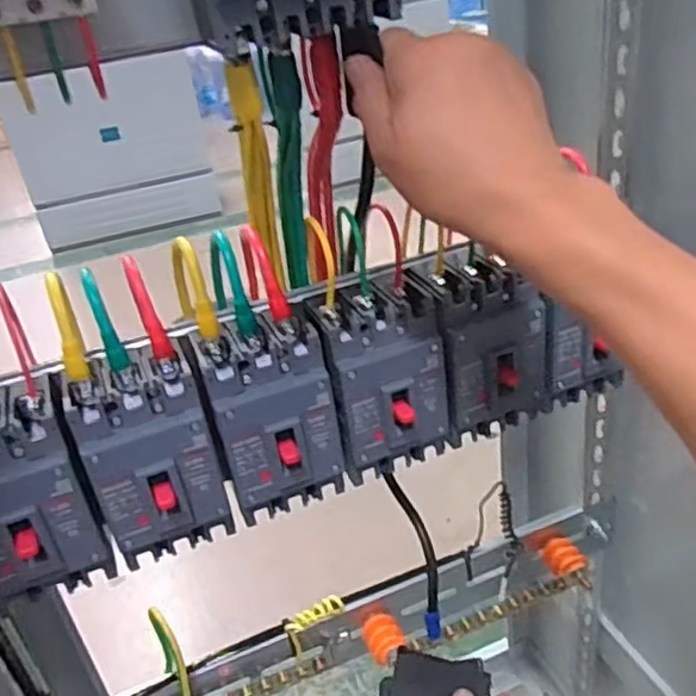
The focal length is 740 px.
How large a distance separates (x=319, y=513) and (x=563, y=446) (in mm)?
536

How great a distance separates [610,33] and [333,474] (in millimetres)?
365

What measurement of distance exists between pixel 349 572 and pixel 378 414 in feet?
2.830

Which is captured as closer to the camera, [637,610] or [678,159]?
[678,159]

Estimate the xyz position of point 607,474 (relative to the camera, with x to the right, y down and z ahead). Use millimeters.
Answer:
(254, 125, 718)

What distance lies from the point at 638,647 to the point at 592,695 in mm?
145

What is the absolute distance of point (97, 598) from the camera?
48.80 inches

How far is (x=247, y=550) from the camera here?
1.261m

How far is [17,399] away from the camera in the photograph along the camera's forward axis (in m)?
0.443

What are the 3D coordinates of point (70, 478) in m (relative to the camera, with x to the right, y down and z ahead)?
(-0.161, 0.076, 0.431)

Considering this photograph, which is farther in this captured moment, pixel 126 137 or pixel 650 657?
pixel 126 137

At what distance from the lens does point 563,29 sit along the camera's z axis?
1.901ft

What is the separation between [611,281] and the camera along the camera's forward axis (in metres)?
0.317

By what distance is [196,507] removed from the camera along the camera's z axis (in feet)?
1.534

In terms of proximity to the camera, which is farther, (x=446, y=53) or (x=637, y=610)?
(x=637, y=610)

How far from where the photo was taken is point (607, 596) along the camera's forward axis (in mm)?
808

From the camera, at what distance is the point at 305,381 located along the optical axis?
466 millimetres

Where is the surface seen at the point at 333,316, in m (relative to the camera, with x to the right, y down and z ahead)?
(-0.010, -0.021, 0.494)

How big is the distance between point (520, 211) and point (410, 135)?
66 mm

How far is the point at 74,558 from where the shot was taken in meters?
0.453

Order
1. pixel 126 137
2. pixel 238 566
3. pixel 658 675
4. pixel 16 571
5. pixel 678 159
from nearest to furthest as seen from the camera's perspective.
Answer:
pixel 16 571, pixel 678 159, pixel 658 675, pixel 238 566, pixel 126 137

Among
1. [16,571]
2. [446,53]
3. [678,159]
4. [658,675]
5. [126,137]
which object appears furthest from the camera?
[126,137]

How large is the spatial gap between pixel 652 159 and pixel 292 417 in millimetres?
351
